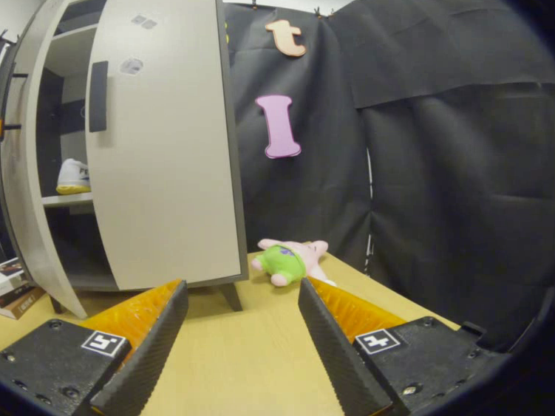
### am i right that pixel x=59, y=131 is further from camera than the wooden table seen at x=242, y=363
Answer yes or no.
yes

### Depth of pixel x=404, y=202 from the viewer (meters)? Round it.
0.98 meters

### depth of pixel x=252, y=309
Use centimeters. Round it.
50 centimeters

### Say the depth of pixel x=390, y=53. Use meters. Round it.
0.75 meters

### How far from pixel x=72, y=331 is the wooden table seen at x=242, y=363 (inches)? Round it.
15 inches

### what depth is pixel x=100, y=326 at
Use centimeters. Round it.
7 centimeters

